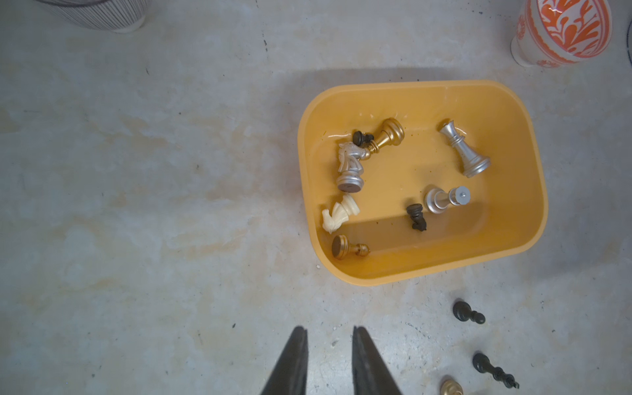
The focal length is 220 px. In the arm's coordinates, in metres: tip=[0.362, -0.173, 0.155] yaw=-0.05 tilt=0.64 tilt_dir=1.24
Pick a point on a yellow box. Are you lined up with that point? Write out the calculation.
Yellow box: pixel (492, 228)
Where the gripper would land, going straight down: (295, 278)
Error right in the picture ≈ 0.226 m
Error up in the picture ≈ 0.049 m
Picture right, in the arm's axes = (cos(yaw), sin(yaw)) = (cos(-0.05), sin(-0.05)) = (0.999, -0.050)
Picture up, in the arm's axes = (-sin(yaw), cos(yaw)) = (0.050, 0.999)
Move = error right * picture right + error up * picture up = 0.226 * (0.999, -0.050) + 0.049 * (0.050, 0.999) = (0.228, 0.038) m
New position = tip + move = (0.362, -0.173) + (0.228, 0.038) = (0.590, -0.135) m
Length of the move = sqrt(0.228^2 + 0.038^2) = 0.231 m
Lined up (within 0.02 m)? 0.231 >= 0.02, so no
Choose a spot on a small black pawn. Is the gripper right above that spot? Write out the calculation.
Small black pawn: pixel (461, 309)
Where the gripper would land, going straight down: (295, 278)
Error right in the picture ≈ 0.189 m
Error up in the picture ≈ -0.037 m
Picture right, in the arm's axes = (cos(yaw), sin(yaw)) = (cos(-0.05), sin(-0.05)) = (0.999, -0.050)
Picture up, in the arm's axes = (-sin(yaw), cos(yaw)) = (0.050, 0.999)
Move = error right * picture right + error up * picture up = 0.189 * (0.999, -0.050) + (-0.037) * (0.050, 0.999) = (0.187, -0.046) m
New position = tip + move = (0.362, -0.173) + (0.187, -0.046) = (0.549, -0.219) m
Length of the move = sqrt(0.187^2 + (-0.046)^2) = 0.193 m
Lined up (within 0.02 m)? 0.193 >= 0.02, so no
